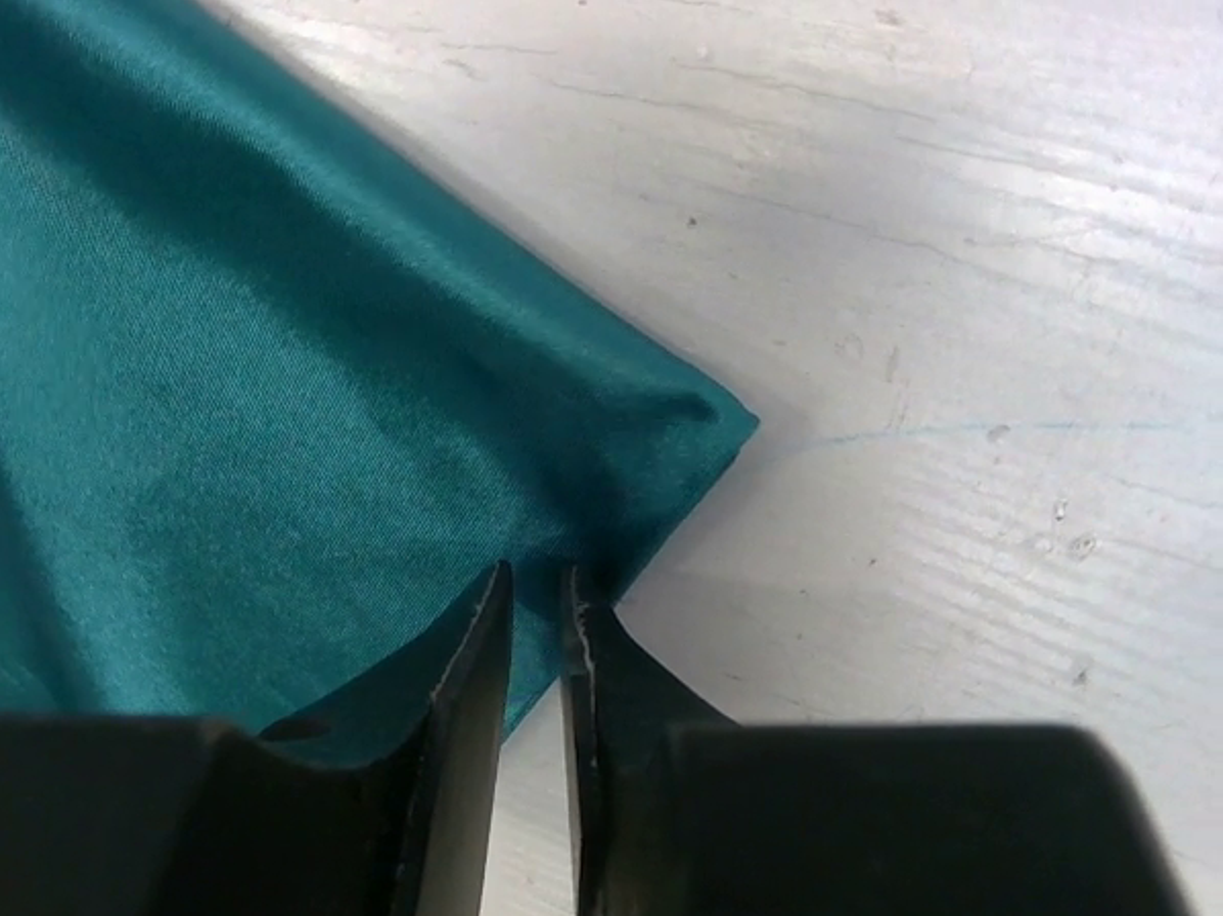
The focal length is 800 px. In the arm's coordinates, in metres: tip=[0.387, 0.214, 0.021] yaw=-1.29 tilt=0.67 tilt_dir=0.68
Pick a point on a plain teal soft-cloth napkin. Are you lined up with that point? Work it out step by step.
Plain teal soft-cloth napkin: pixel (248, 393)
Going straight down, the gripper lands at: (538, 584)
Offset right in the image ≈ -0.059 m
Offset up in the image ≈ 0.033 m
Image right, in the arm's axes = (cos(yaw), sin(yaw)) = (cos(-1.29), sin(-1.29)) = (0.277, -0.961)
Image up, in the arm's axes = (-sin(yaw), cos(yaw)) = (0.961, 0.277)
Move = offset right × image right + offset up × image up = -0.059 × (0.277, -0.961) + 0.033 × (0.961, 0.277) = (0.015, 0.066) m
New position = tip + move = (0.387, 0.214) + (0.015, 0.066) = (0.402, 0.280) m
Length of the move = √(0.015² + 0.066²) = 0.068 m
Lined up (within 0.02 m)? 0.068 ≥ 0.02, so no
